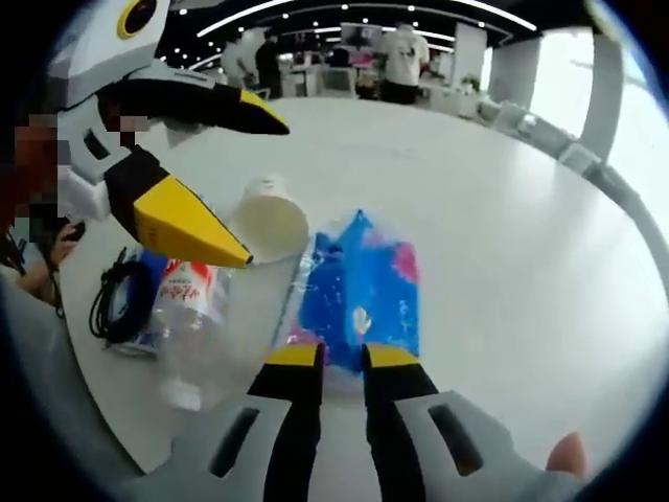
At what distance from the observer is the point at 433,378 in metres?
0.13

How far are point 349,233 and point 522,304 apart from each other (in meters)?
0.19

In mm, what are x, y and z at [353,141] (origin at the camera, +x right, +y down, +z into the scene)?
(30, -221, 431)

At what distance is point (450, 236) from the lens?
23.3 centimetres

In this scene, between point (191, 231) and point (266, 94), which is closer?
point (191, 231)

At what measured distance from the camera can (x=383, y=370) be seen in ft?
0.25

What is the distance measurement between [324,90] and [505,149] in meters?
2.37

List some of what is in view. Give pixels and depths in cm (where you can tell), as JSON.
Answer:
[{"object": "coiled black cable", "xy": [113, 298]}, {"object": "white paper cup", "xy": [266, 222], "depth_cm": 18.6}, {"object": "blue plastic package", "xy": [356, 277], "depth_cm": 15.7}, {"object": "white table", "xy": [503, 209], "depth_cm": 27.6}, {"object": "clear plastic bottle", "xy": [187, 307]}]

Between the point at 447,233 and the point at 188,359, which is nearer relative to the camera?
the point at 188,359

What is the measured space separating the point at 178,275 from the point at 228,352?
71 millimetres

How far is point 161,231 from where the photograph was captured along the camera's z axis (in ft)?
0.20

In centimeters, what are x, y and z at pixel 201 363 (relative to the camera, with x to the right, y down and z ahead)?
(-11.1, 9.4, 13.4)

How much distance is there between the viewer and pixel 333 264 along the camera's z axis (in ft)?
0.55

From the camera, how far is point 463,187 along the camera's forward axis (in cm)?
31.1

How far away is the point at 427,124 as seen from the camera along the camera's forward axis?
1.891 ft

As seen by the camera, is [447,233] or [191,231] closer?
[191,231]

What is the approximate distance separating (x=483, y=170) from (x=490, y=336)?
360 mm

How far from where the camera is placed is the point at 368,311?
143mm
